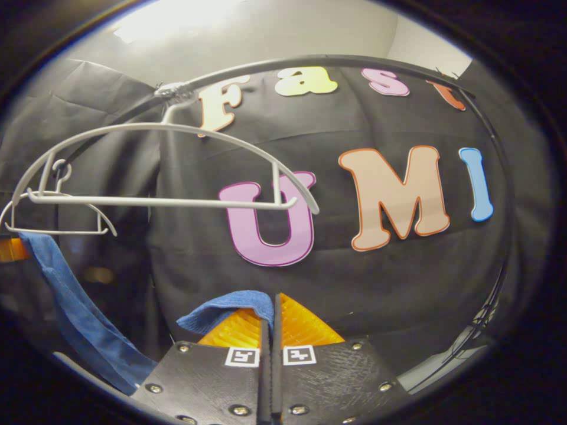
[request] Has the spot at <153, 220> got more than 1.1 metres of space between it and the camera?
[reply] nope
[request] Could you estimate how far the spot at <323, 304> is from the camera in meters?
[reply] The z-distance from the camera to the spot at <323, 304> is 0.459 metres.
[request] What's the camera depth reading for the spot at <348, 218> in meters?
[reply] The distance from the camera to the spot at <348, 218> is 0.477 metres.
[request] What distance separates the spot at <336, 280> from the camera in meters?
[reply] The picture puts the spot at <336, 280> at a depth of 0.465 metres.
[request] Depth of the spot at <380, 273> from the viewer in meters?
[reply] In camera coordinates, the spot at <380, 273> has a depth of 0.444 metres.
